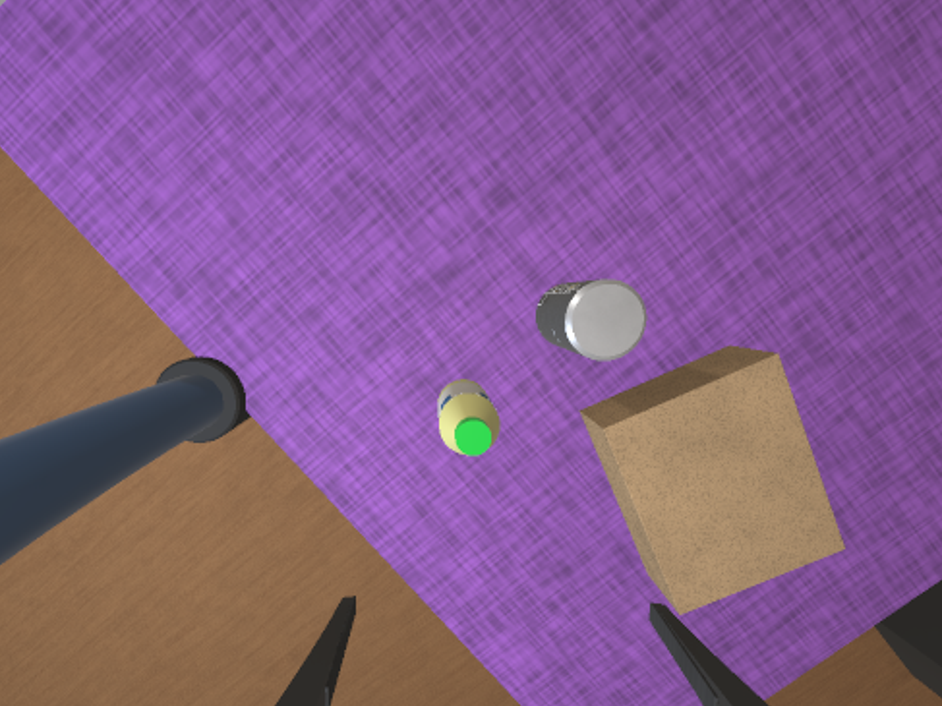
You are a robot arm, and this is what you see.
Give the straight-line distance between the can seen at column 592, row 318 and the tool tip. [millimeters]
approx 283 millimeters
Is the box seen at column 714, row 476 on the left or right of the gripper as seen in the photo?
Right for the box seen at column 714, row 476.
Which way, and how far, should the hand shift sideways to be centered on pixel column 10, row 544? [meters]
Looks like 0.226 meters to the left.
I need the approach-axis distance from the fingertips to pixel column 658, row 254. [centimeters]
37.5 centimeters ahead.
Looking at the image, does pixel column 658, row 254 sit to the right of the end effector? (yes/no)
Yes
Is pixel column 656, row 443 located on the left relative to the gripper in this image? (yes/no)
No
